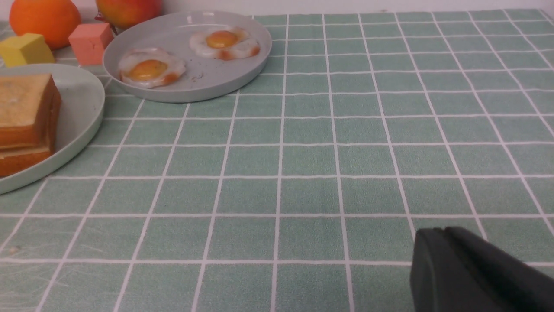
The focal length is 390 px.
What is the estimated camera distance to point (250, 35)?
0.479 m

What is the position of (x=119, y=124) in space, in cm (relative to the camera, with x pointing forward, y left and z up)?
(37.5, 15.8, 3.7)

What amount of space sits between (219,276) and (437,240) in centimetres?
18.0

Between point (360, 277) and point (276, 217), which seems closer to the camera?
point (360, 277)

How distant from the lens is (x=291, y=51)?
0.466m

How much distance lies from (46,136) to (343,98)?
26.7 cm

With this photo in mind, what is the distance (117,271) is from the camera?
0.257 meters

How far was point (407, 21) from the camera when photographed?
51.4cm

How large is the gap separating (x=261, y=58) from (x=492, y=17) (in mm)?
314

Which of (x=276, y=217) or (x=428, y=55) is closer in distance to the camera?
(x=276, y=217)

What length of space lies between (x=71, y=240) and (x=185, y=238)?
3.15 inches

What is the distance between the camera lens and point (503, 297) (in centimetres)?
8.2

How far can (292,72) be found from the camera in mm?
433

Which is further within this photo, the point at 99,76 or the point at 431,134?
the point at 99,76

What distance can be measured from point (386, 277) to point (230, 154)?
0.164m

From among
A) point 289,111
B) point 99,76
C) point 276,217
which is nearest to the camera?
point 276,217

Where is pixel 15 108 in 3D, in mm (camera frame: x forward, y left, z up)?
(314, 215, 43)

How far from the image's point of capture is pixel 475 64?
430mm

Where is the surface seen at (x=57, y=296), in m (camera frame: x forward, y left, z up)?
(0.246, 0.142, -0.083)

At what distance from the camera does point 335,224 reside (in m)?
0.278

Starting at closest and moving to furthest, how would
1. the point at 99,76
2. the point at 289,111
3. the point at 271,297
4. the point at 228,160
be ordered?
the point at 271,297, the point at 228,160, the point at 289,111, the point at 99,76

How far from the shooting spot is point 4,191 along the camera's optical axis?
307 millimetres

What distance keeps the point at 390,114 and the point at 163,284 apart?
247 millimetres
